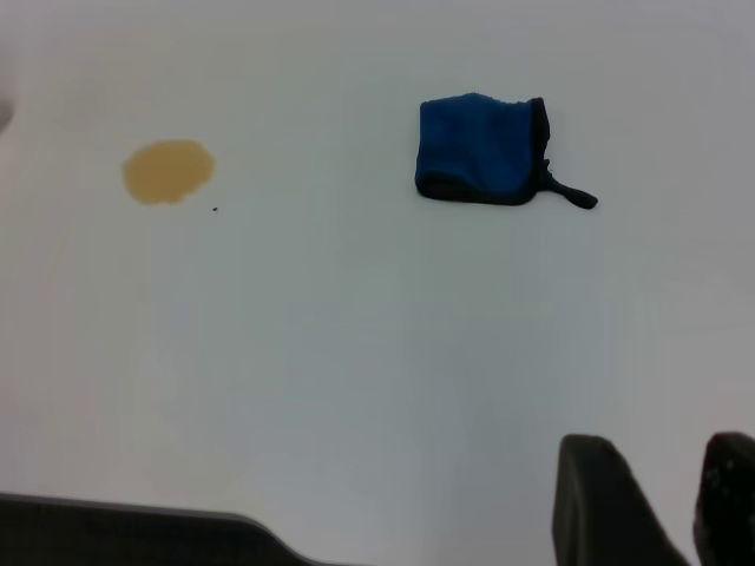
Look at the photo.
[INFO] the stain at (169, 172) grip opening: 7.8 cm
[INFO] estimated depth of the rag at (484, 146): 61.4 cm
